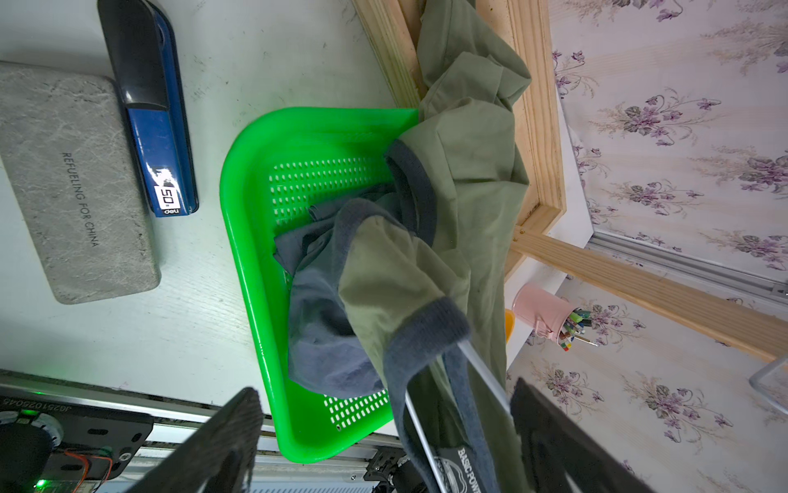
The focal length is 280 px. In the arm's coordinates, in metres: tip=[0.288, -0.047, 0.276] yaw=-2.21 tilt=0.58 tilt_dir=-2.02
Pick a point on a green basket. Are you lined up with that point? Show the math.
Green basket: at (305, 155)
Going straight down, the gripper lands at: (261, 217)
Offset right in the image ≈ 0.056 m
Offset up in the image ≈ 0.058 m
Image right, in the arm's axes = (cos(yaw), sin(yaw)) = (cos(-2.21), sin(-2.21)) = (-0.597, -0.803)
Image up, in the arm's axes = (-sin(yaw), cos(yaw)) = (0.803, -0.597)
Move = offset right * image right + offset up * image up = 0.056 * (-0.597, -0.803) + 0.058 * (0.803, -0.597) = (0.013, -0.080) m
Goal = tip + move = (0.288, -0.047) + (0.013, -0.080) = (0.301, -0.127) m
Distance to move = sqrt(0.013^2 + (-0.080)^2) = 0.081 m
Lined up (within 0.02 m)? 0.081 >= 0.02, so no
